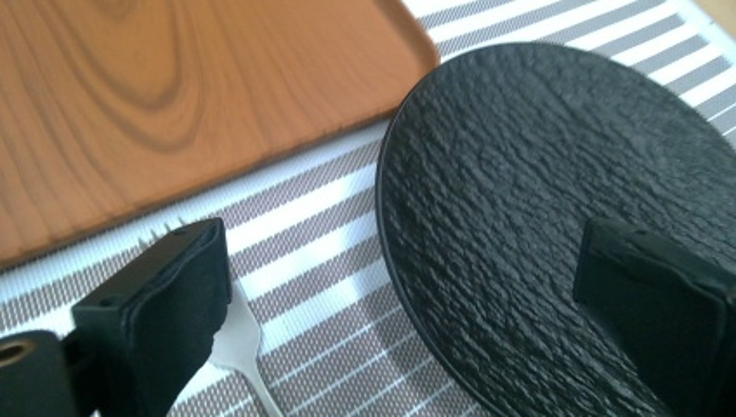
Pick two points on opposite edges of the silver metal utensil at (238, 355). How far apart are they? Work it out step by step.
Physical span ≈ 1.7 cm
Opposite edges: (213, 362), (257, 351)
Apparent span = √((257 − 213)² + (362 − 351)²) = 45 px
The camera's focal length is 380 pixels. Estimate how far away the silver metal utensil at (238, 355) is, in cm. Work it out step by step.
Depth = focal length × physical span / apparent span = 380 × 1.7 / 45 = 14.4 cm
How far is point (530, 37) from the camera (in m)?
0.25
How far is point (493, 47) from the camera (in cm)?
21.0
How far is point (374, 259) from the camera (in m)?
0.18
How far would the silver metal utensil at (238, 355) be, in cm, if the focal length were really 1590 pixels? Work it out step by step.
Depth = focal length × physical span / apparent span = 1590 × 1.7 / 45 = 60.1 cm
